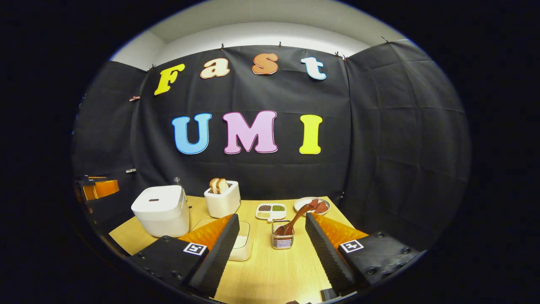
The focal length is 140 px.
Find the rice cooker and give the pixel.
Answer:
[161,210]

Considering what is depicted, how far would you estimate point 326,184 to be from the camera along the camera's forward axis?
3.138 feet

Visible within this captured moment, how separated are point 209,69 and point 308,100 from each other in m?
0.796

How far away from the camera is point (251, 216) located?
0.615 metres

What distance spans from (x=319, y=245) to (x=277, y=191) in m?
0.865

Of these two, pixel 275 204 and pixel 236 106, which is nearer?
pixel 275 204

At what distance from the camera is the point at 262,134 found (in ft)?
2.833

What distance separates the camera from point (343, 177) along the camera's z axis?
96.8 centimetres

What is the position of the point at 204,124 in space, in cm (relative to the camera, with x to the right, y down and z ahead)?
(-44.8, -23.8, 80.7)

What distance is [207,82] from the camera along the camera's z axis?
0.762 meters

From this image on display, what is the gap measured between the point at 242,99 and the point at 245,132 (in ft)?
0.858

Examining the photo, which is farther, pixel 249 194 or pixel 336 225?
pixel 249 194

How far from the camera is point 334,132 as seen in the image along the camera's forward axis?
2.992 feet

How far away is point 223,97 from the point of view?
0.799m

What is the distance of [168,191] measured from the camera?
512 millimetres

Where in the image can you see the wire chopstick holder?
(282, 242)

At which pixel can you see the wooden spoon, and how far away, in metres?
(294, 221), 0.396 metres

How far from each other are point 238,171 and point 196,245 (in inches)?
32.82

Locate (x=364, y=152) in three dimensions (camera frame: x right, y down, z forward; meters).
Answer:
(0.684, -0.025, 0.819)

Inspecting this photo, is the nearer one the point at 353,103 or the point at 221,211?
the point at 221,211
